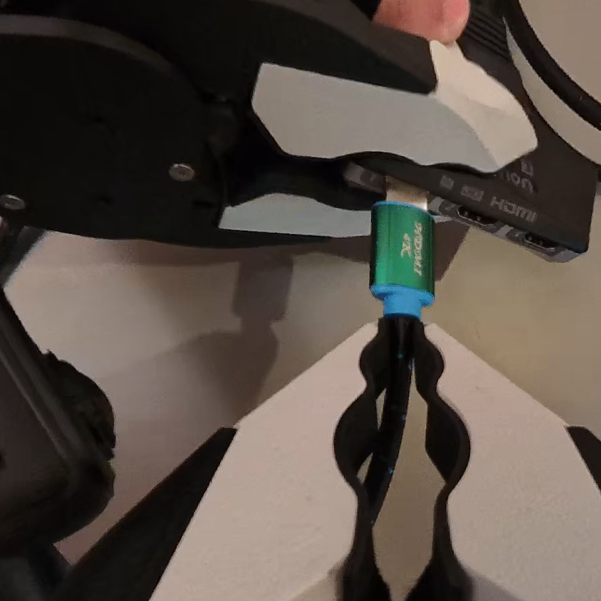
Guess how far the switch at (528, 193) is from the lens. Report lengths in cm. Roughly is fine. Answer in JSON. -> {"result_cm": 16}
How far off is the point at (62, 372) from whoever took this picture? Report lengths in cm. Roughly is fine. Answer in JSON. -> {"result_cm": 11}
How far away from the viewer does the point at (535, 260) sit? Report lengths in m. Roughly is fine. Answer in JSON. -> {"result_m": 0.25}
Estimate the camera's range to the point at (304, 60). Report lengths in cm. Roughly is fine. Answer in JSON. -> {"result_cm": 12}
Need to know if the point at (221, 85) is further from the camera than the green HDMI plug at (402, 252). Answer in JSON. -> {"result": false}
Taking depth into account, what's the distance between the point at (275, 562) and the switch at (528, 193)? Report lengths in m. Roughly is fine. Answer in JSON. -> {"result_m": 0.14}
